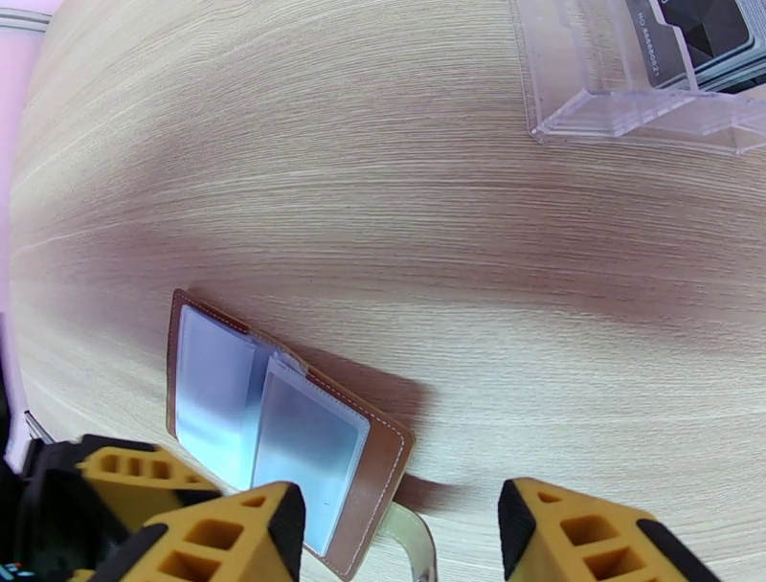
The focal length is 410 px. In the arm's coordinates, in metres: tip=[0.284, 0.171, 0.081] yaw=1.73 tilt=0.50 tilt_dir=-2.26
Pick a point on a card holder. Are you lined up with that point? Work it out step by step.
Card holder: pixel (259, 416)
Where the gripper would land: (466, 402)
Gap right in the image ≈ -0.099 m
Gap up in the image ≈ -0.018 m
Image right, in the arm's axes = (cos(yaw), sin(yaw)) = (cos(1.73), sin(1.73)) = (-0.159, 0.987)
Image up, in the arm's axes = (-sin(yaw), cos(yaw)) = (-0.987, -0.159)
Move = gap right × image right + gap up × image up = -0.099 × (-0.159, 0.987) + (-0.018) × (-0.987, -0.159) = (0.034, -0.095) m
New position = tip + move = (0.284, 0.171) + (0.034, -0.095) = (0.318, 0.076) m
Length of the move = √(0.034² + (-0.095)²) = 0.101 m
Lined up (within 0.02 m)? 0.101 ≥ 0.02, so no
